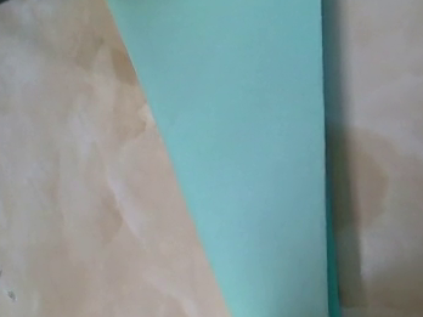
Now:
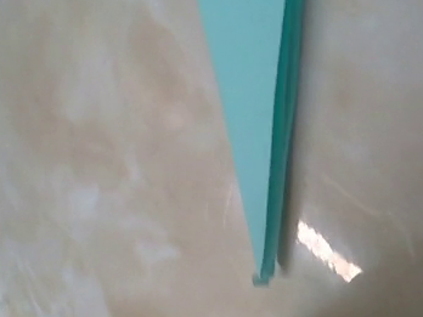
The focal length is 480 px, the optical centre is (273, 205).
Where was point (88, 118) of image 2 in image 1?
out of view
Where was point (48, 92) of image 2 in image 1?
out of view
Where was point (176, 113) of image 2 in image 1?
out of view
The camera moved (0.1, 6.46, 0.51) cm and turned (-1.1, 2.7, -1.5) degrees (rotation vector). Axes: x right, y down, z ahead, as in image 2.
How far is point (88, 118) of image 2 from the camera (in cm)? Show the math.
In image 1: out of view, so can't triangulate
Depth by eye ≈ 12.4 cm
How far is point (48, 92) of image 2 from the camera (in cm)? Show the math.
In image 1: out of view, so can't triangulate
Depth by eye ≈ 13.2 cm
